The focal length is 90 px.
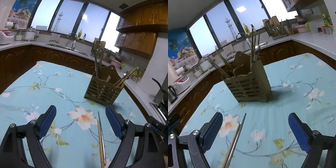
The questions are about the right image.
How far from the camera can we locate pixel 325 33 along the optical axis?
25.29 inches

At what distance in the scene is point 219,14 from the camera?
165.0 cm

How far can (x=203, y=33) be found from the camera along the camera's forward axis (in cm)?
191.6

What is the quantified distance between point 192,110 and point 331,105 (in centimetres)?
135.5

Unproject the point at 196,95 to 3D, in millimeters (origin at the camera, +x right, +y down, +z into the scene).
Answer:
(-806, 156, 1171)

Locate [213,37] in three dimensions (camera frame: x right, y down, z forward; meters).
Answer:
(-0.935, -1.147, 1.933)

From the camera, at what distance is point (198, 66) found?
5.857 ft

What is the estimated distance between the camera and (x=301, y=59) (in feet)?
1.570

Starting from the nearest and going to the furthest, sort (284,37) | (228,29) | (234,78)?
(234,78) < (284,37) < (228,29)

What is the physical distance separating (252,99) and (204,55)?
2401mm

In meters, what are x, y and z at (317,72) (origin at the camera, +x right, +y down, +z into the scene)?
(0.269, -0.051, 0.319)

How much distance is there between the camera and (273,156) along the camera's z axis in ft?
0.488

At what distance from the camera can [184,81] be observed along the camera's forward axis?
1.111 meters

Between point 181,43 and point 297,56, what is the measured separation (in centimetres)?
248.9

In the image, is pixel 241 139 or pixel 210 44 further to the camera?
pixel 210 44

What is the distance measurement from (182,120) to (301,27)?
84.45 inches

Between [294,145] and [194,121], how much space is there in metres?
0.470

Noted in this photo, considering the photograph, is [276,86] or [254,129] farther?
[276,86]

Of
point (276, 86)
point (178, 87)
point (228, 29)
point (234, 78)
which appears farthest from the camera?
point (228, 29)

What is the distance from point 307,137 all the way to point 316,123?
0.152 meters

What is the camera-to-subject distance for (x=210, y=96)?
1.940 ft

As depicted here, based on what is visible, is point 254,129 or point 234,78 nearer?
point 254,129

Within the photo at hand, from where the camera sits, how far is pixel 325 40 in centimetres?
47.1
